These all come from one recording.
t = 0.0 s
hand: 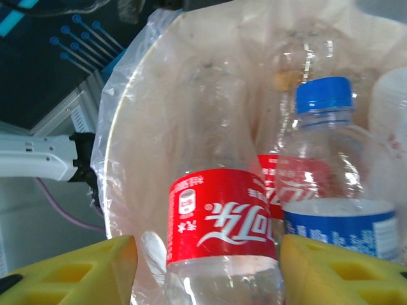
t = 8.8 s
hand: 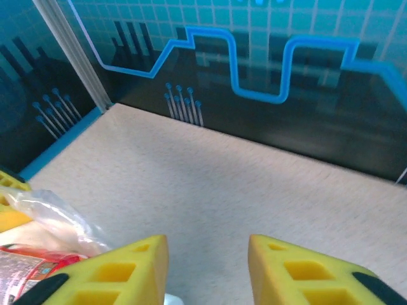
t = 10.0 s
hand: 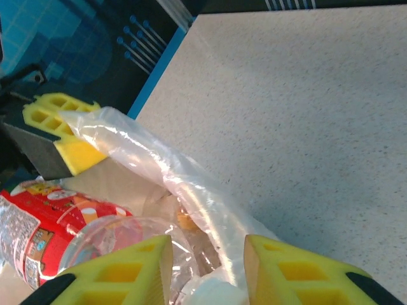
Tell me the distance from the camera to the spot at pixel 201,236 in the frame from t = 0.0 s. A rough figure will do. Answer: 12 cm
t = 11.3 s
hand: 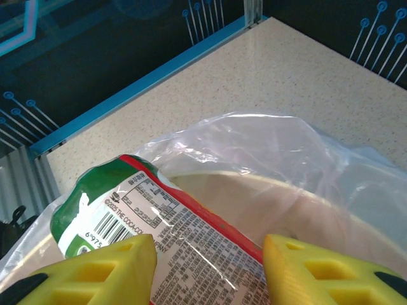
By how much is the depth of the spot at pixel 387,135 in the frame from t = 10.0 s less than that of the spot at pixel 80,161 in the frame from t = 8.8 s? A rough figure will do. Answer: 38 cm
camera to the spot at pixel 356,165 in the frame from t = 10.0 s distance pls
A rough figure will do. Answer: 37 cm
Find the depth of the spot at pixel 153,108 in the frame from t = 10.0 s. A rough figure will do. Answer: 71 cm
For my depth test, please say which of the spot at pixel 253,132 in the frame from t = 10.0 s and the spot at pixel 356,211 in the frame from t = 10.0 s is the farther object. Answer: the spot at pixel 253,132 in the frame from t = 10.0 s
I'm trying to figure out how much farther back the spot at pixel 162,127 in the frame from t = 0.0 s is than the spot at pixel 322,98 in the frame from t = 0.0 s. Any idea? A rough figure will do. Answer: 8 cm
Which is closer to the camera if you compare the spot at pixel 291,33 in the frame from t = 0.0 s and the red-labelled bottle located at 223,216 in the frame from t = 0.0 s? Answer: the red-labelled bottle located at 223,216 in the frame from t = 0.0 s
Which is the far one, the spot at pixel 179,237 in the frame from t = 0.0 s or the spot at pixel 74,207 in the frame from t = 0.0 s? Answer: the spot at pixel 74,207 in the frame from t = 0.0 s
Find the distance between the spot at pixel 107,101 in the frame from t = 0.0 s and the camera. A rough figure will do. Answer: 20 cm
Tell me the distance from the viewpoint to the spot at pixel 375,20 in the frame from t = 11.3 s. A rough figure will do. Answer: 48 cm
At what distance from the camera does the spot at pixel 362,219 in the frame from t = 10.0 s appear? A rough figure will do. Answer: 34 cm
